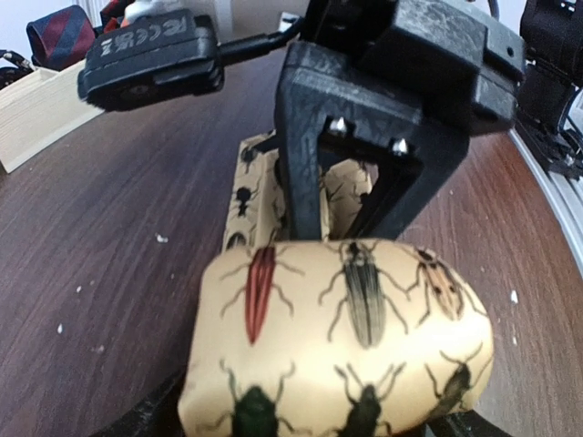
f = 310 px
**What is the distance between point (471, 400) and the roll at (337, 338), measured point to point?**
3.6 centimeters

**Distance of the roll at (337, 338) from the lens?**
5.2 centimeters

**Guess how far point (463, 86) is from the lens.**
6.9 centimeters

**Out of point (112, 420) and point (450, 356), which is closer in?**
point (450, 356)

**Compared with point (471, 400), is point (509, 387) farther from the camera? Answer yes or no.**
yes

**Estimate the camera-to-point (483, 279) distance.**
13.4 centimeters

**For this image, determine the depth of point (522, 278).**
13.5 centimeters

